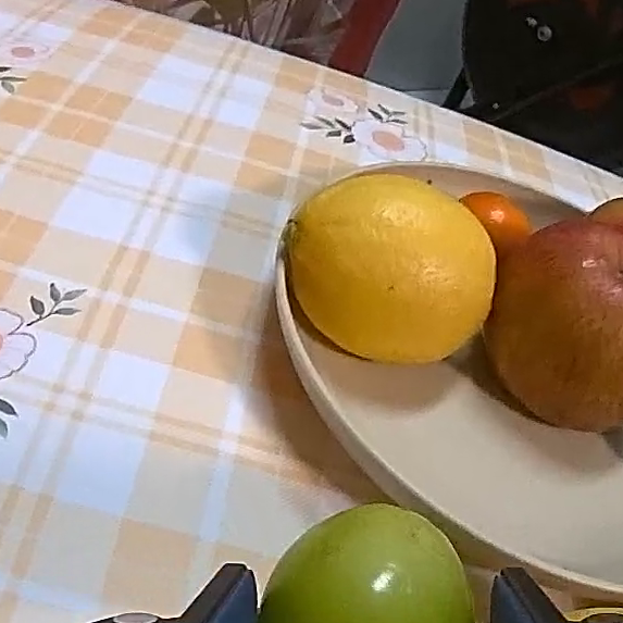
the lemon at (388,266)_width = 6 cm
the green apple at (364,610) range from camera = 14 cm
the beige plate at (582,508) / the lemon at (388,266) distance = 10 cm
